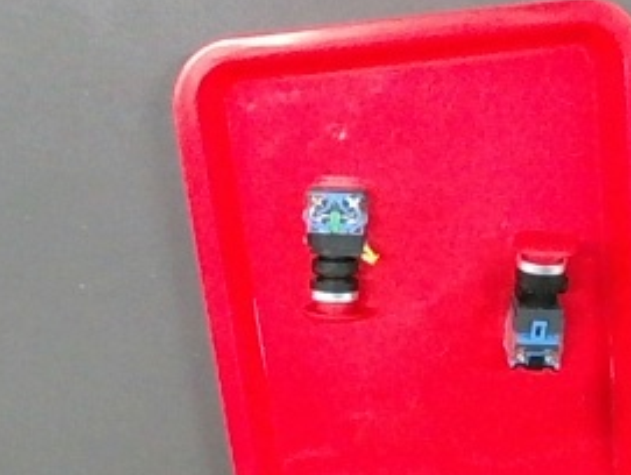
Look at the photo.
Question: Find the red tray. Give the pixel, then the depth in millimetres.
Answer: <422, 71>, 528 millimetres

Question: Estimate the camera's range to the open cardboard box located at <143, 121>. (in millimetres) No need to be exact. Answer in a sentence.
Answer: I'd need a view that shows the open cardboard box, and this one doesn't.

